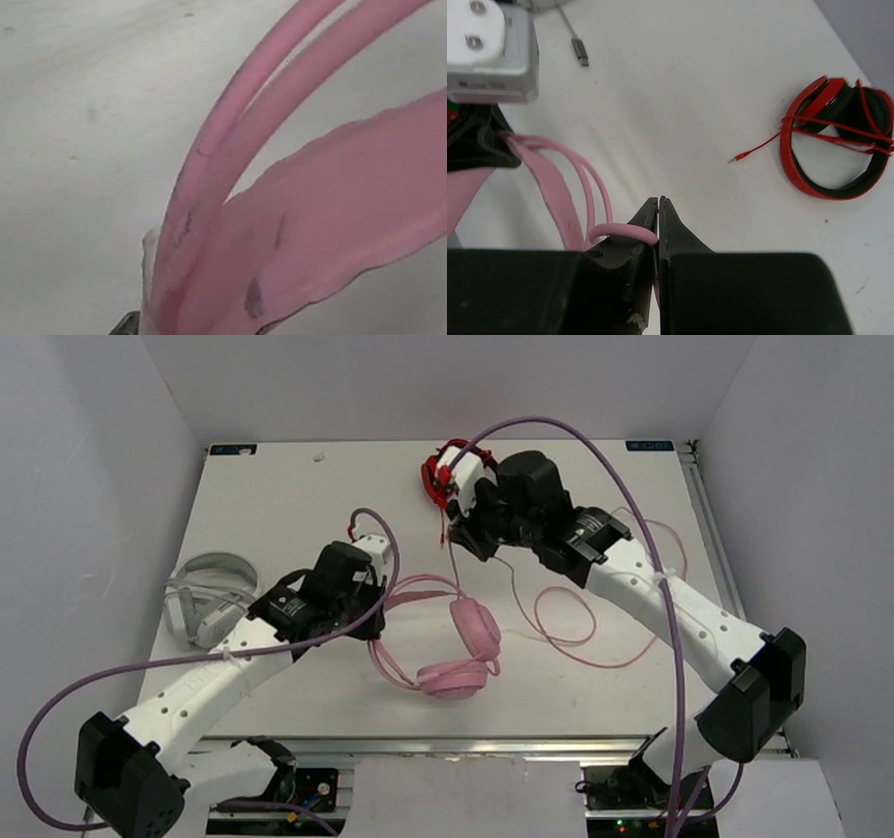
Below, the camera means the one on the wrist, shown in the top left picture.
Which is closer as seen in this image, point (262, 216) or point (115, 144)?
point (262, 216)

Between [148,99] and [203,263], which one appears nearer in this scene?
[203,263]

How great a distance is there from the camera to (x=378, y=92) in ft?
0.930

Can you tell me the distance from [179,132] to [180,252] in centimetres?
16.8

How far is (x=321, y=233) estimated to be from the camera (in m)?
0.091

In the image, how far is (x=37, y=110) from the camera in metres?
0.262

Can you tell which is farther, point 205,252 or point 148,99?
point 148,99

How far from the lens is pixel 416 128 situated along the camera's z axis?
9.3 cm

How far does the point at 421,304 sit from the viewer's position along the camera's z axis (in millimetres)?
294

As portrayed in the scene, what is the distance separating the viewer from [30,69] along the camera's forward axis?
26.0 centimetres

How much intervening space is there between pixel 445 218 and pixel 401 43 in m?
0.211

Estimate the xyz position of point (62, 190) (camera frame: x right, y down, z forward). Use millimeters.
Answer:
(-66, 10, 266)

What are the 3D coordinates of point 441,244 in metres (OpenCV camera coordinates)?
(0.099, 0.035, 0.293)

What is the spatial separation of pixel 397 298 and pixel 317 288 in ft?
0.716

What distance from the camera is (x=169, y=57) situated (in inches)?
10.58

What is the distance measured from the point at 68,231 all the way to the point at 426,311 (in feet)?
0.548

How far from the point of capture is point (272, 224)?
0.097 metres

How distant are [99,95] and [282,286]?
190mm

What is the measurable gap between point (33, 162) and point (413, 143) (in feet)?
0.656

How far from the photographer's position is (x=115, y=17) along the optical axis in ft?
0.866

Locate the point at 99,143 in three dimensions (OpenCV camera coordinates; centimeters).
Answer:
(-5.1, -1.0, 26.6)
